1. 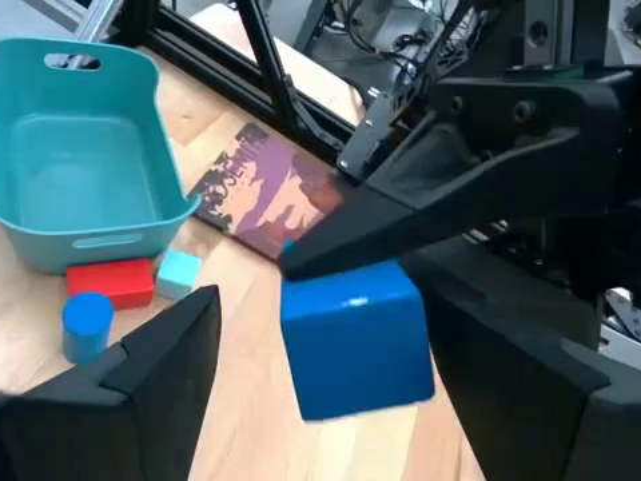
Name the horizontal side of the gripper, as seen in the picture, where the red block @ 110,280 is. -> left
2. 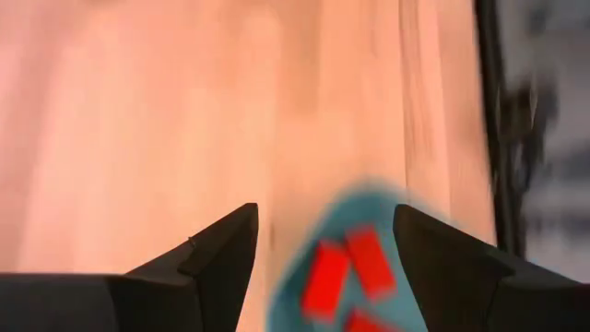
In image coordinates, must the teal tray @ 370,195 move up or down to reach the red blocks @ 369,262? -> down
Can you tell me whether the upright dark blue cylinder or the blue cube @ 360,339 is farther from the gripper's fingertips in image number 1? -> the upright dark blue cylinder
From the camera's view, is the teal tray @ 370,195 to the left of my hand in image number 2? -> no
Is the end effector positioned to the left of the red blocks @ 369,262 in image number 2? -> yes
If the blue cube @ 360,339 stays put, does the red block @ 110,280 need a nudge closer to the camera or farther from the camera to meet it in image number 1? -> closer
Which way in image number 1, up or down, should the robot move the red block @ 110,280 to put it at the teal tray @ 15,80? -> up
